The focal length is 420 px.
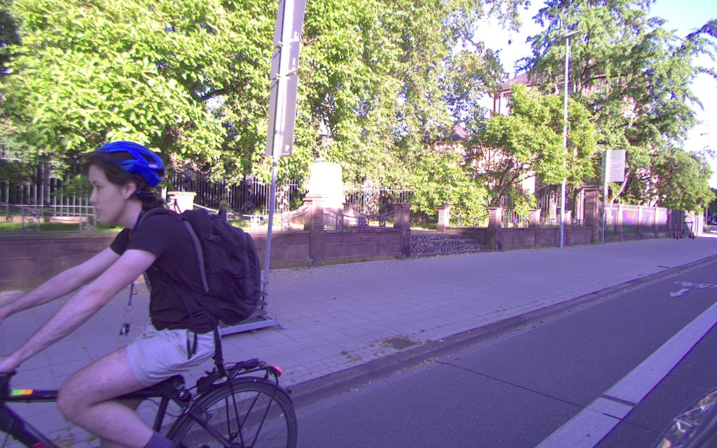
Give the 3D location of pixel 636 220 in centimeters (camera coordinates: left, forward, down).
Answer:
(-1641, 2499, -20)

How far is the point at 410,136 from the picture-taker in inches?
1505

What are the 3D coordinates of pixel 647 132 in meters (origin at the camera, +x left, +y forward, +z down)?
(-18.39, 26.77, -5.60)

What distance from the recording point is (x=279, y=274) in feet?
26.4

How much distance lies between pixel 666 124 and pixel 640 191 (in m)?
15.0

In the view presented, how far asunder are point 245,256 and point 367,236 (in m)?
3.34

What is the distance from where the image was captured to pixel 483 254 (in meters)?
12.8

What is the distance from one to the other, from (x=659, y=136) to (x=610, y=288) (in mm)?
24096

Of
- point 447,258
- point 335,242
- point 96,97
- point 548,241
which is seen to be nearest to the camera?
point 96,97

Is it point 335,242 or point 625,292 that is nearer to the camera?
point 625,292

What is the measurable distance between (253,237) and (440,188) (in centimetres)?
1217

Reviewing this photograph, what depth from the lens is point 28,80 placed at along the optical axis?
5.54 meters

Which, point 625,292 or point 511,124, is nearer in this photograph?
point 625,292

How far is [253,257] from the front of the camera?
27.7ft

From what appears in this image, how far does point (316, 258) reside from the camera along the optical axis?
9.43 meters

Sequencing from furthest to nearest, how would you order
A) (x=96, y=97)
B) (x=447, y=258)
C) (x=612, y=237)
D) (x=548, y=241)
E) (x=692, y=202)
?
(x=692, y=202) > (x=612, y=237) > (x=548, y=241) > (x=447, y=258) > (x=96, y=97)

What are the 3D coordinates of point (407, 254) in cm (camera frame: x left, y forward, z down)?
(-132, 1143, 81)

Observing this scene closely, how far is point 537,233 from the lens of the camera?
54.4 ft

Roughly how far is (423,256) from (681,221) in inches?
1074

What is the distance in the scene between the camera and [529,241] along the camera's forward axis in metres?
16.2

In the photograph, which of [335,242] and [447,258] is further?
[447,258]

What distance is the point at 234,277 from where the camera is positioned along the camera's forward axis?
24.4 ft

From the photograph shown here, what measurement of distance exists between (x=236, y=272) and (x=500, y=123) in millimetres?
14395
